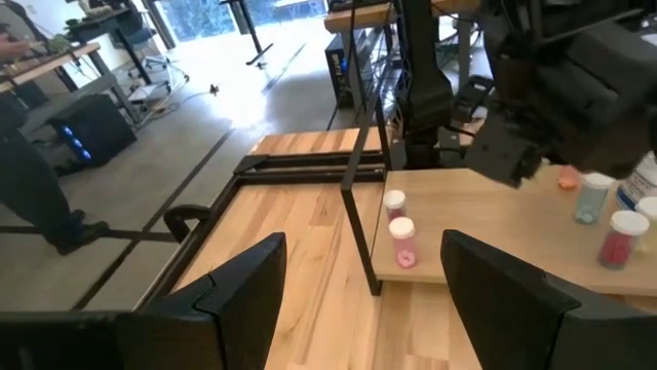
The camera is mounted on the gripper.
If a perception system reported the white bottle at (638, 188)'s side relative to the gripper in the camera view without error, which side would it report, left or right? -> Right
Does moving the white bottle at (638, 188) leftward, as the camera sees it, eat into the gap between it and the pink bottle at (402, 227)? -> Yes
